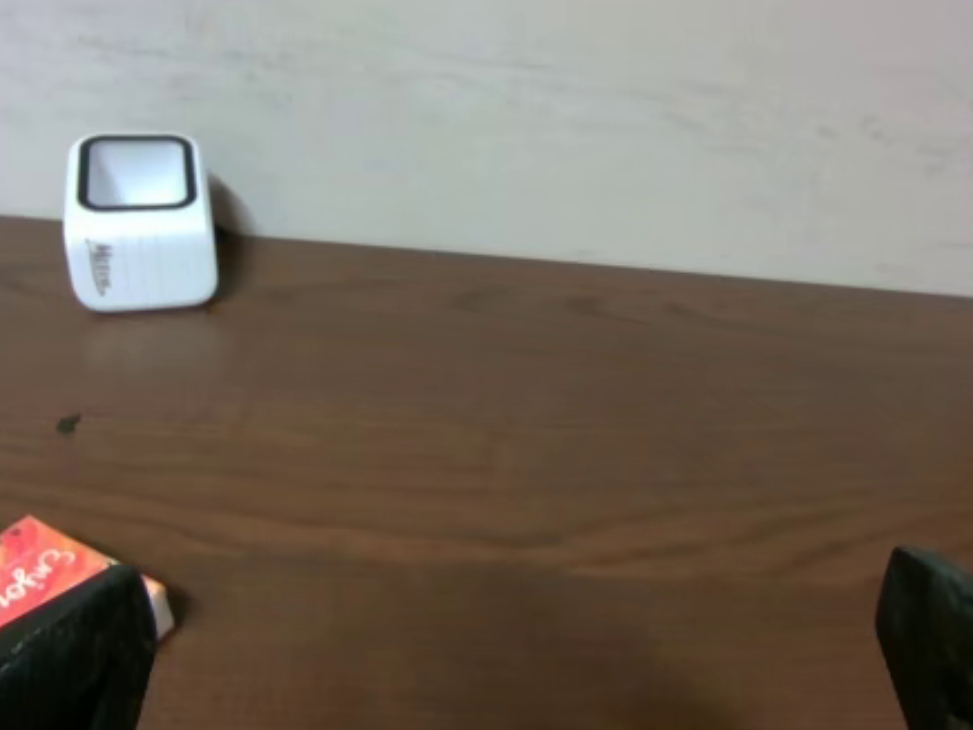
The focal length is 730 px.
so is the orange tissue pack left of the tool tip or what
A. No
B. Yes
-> B.
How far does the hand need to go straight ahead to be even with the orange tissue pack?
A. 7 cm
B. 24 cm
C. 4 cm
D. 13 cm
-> D.
